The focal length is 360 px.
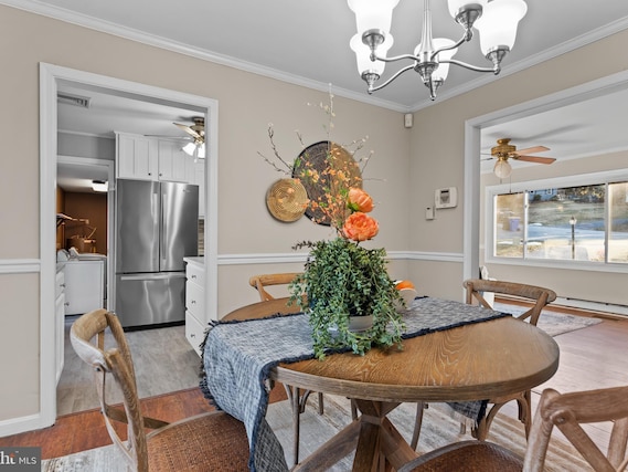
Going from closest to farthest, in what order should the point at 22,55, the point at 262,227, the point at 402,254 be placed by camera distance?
1. the point at 22,55
2. the point at 262,227
3. the point at 402,254

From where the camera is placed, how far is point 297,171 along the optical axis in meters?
3.15

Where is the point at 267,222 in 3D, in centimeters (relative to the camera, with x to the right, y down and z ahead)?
(-39, -11, 299)

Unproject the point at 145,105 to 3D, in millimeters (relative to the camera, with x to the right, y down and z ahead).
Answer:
(-1704, -1316, 3623)

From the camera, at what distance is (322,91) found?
3239 millimetres

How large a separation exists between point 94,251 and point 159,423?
30.1 feet

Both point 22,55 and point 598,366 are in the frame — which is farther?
point 598,366

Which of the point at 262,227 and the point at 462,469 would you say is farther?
the point at 262,227

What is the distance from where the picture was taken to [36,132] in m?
2.16

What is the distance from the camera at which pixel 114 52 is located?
2.39 metres

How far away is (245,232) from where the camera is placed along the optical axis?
2.89 metres

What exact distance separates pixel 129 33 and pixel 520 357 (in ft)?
9.40

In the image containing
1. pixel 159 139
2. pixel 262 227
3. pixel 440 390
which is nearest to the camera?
pixel 440 390

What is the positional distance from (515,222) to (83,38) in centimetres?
734

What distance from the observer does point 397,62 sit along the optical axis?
2.77 meters

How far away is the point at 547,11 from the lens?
2109 mm

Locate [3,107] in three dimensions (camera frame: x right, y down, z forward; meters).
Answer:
(-1.79, -0.74, 2.08)

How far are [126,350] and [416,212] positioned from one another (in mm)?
3083

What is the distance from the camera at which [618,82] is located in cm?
223

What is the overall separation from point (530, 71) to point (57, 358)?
400cm

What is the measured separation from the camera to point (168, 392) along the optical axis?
2.63m

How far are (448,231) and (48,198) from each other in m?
3.12

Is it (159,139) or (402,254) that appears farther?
(159,139)
